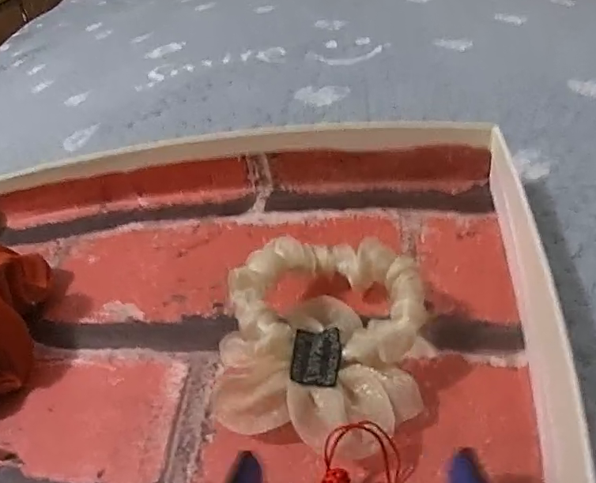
Q: Work out how far point x=36, y=365 is from the camera's viewpoint. Give it in mm.
A: The z-distance from the camera to point x=36, y=365 is 193 millimetres.
Q: From the camera's point of view, which is nearer: point x=111, y=425 or point x=373, y=481?
A: Of point x=111, y=425 and point x=373, y=481, the shallower in depth is point x=373, y=481.
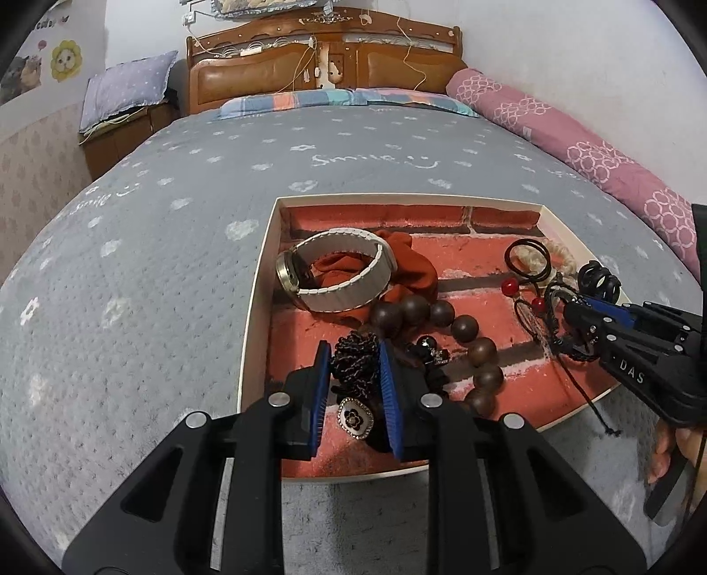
Q: Work out how far point x=273, y=366 is from the camera's viewpoint. Give it in mm.
A: The z-distance from the camera to point x=273, y=366 is 159 millimetres.
Q: From the camera's point of view, which is nearer: point x=174, y=380 or point x=400, y=74?
A: Of point x=174, y=380 and point x=400, y=74, the shallower in depth is point x=174, y=380.
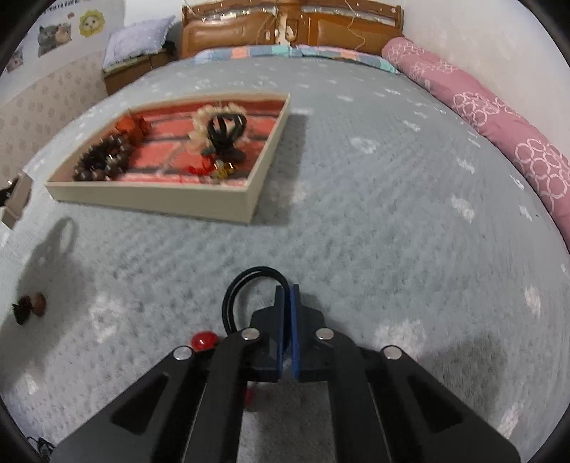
Q: Work out how far point x=233, y=301 is from the camera's viewpoint. Give it in mm.
A: The z-distance from the camera to point x=233, y=301 is 123 millimetres.
Q: From the camera's point of view, which is nearer: point x=159, y=323 or point x=154, y=213?
A: Of point x=159, y=323 and point x=154, y=213, the shallower in depth is point x=159, y=323.
